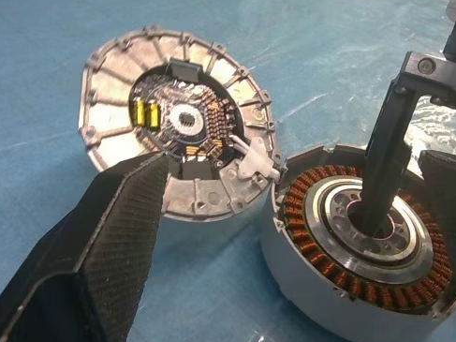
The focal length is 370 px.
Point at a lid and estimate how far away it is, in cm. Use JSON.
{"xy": [165, 91], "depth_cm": 16.5}
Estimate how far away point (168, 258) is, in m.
0.16
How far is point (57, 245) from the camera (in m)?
0.06
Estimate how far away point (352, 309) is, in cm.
13.5
